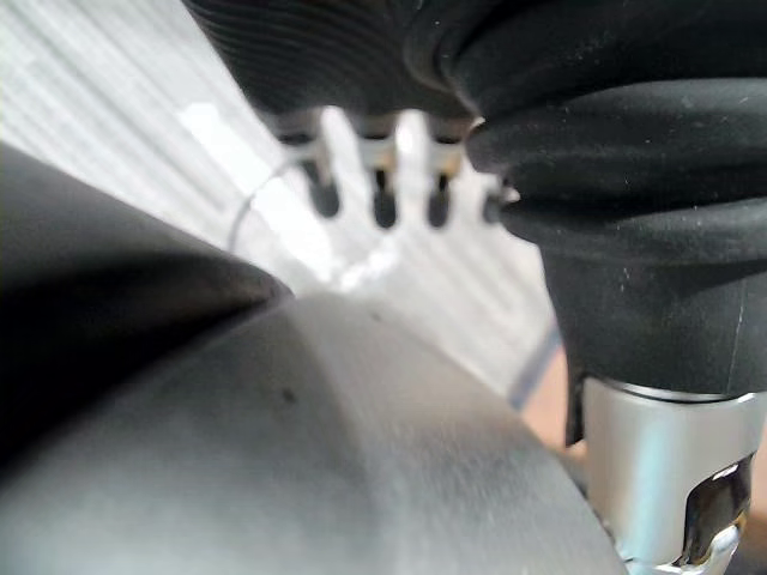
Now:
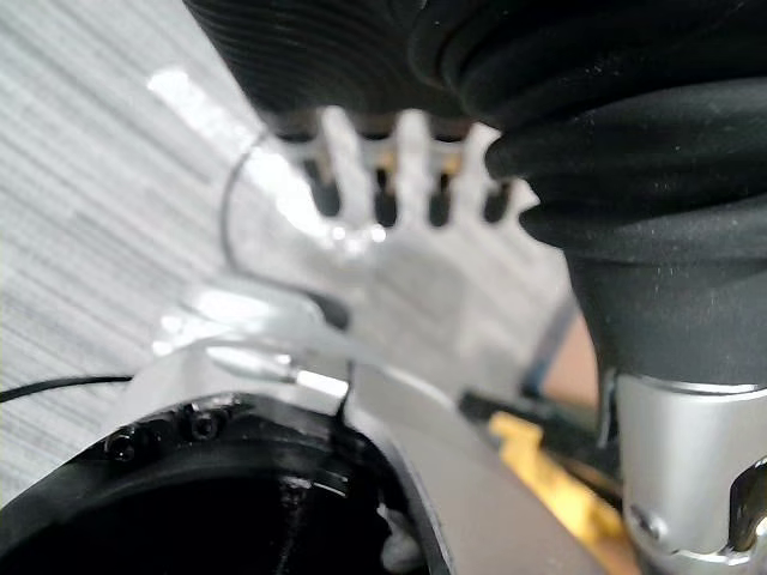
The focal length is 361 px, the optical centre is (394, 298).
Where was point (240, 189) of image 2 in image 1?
[250, 217]
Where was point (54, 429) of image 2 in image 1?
hidden
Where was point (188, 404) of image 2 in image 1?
moved
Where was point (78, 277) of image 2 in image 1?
hidden
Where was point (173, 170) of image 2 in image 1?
[192, 195]
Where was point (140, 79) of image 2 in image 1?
[173, 111]
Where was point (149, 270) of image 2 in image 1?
hidden
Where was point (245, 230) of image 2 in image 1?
[250, 255]
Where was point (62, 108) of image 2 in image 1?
[97, 129]
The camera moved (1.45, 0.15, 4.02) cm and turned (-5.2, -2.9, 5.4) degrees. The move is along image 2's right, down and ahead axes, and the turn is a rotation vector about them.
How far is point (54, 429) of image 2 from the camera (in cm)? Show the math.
In image 1: hidden, so can't triangulate
Depth ~ 43.4 cm
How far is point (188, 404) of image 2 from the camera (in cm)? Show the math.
In image 1: it moved, so can't triangulate
Depth ~ 14.8 cm
